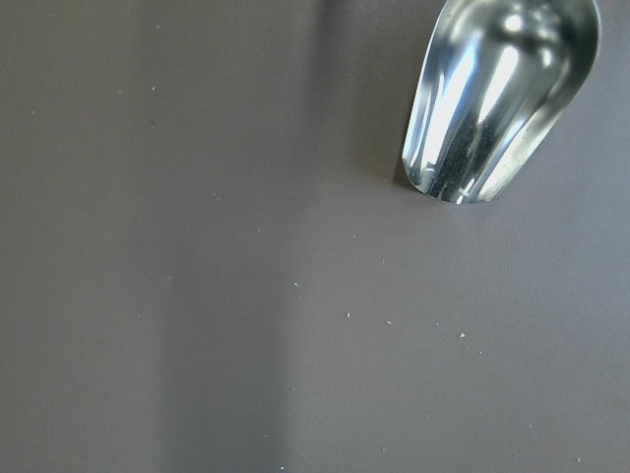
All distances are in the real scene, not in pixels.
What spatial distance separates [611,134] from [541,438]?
0.216 meters

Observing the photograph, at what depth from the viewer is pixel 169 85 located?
12.55 inches

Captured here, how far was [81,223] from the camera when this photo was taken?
0.325m

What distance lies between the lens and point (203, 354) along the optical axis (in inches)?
12.84

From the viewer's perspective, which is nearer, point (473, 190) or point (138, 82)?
point (473, 190)

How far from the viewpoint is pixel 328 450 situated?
32.6 centimetres

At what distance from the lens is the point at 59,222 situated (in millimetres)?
325

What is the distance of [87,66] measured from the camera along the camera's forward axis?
1.049 feet

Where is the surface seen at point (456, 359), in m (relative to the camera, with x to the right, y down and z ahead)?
(0.098, 0.087, 0.320)

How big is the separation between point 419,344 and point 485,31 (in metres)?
0.211

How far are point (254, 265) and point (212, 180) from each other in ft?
0.219

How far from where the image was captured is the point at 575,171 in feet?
1.022

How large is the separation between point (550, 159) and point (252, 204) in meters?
0.208

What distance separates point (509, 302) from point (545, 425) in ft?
0.301

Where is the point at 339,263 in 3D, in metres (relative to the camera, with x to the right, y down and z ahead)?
(0.016, 0.020, 0.320)

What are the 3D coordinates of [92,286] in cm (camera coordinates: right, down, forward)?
(-16.1, 3.7, 32.7)

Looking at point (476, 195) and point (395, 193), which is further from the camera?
point (395, 193)

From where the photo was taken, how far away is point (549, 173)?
1.024 feet

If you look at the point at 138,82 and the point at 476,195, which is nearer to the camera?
the point at 476,195

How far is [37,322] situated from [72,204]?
0.090 metres

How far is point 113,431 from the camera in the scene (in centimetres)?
33.1
